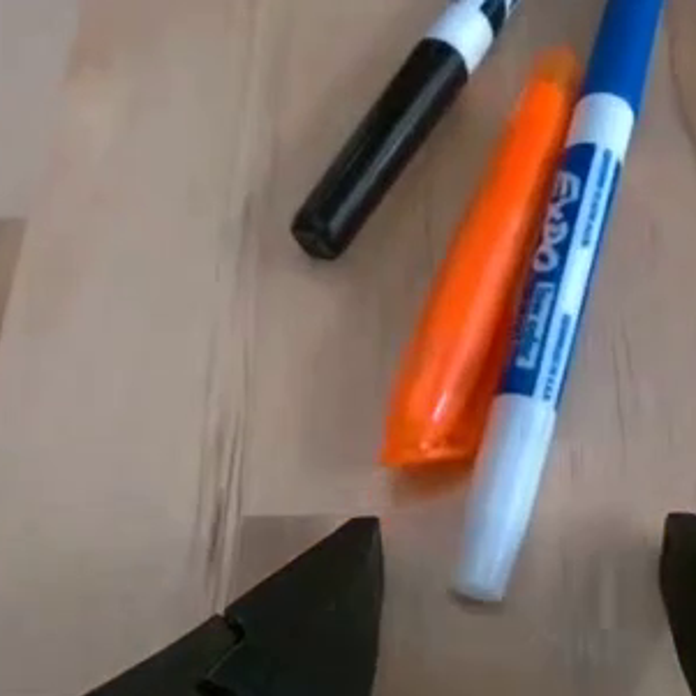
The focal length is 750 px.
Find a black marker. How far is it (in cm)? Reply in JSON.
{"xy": [428, 82], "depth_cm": 13.5}
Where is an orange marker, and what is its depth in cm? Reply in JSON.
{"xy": [458, 348], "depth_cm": 11.6}
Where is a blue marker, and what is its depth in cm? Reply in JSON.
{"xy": [526, 405], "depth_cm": 11.2}
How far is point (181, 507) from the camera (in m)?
0.12
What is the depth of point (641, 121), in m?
0.14
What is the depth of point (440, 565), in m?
0.11
